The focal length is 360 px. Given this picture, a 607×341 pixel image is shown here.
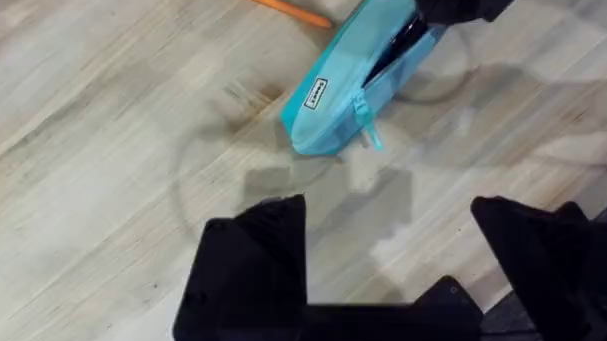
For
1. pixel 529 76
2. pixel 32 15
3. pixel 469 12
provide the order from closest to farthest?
pixel 469 12 → pixel 32 15 → pixel 529 76

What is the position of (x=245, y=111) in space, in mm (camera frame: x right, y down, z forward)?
(-65, -66, 408)

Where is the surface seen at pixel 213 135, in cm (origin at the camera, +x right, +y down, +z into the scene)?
(-10.0, -3.9, 40.6)

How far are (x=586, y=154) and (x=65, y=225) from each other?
612 mm

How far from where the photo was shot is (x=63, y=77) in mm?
392

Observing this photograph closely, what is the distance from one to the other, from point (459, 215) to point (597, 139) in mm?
196

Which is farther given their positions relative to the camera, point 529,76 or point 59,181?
point 529,76

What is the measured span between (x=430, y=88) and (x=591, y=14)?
0.217 metres

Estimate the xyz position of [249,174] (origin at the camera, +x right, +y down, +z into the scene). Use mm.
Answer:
(-61, 5, 411)

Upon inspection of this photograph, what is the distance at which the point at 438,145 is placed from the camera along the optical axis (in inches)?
16.82

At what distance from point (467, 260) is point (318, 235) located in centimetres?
18.4

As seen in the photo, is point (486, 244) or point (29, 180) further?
point (486, 244)

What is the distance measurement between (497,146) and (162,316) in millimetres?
436

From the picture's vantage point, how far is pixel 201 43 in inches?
15.82

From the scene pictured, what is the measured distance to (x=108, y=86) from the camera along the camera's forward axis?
396 mm

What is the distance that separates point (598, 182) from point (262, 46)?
1.436ft

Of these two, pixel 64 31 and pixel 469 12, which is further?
pixel 64 31

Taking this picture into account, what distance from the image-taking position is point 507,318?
1.447ft

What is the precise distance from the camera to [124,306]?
1.331ft

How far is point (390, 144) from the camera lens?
0.423 m

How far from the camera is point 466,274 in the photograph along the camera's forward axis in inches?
17.16

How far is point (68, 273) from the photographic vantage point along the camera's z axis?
40.0 centimetres

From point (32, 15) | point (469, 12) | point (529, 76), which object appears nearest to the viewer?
point (469, 12)
